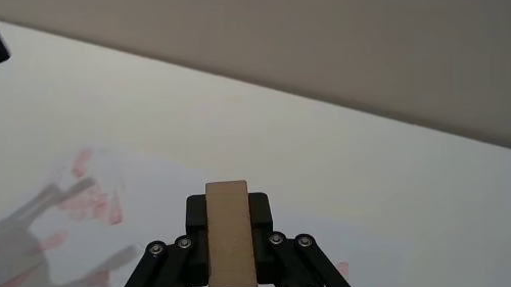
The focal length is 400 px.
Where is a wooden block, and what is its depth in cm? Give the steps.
Pixel: (232, 264)
Edge pixels: (208, 236), (250, 234)
Span in the image = √((250 - 208)² + (236 - 234)²) = 42 px
Actual span ≈ 1.5 cm
Distance = focal length · actual span / span in the image = 400 · 1.5 / 42 = 14.3 cm
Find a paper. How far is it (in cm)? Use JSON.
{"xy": [44, 274], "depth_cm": 28.9}
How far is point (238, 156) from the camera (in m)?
0.355
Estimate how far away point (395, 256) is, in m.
0.271
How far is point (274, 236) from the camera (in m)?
0.144
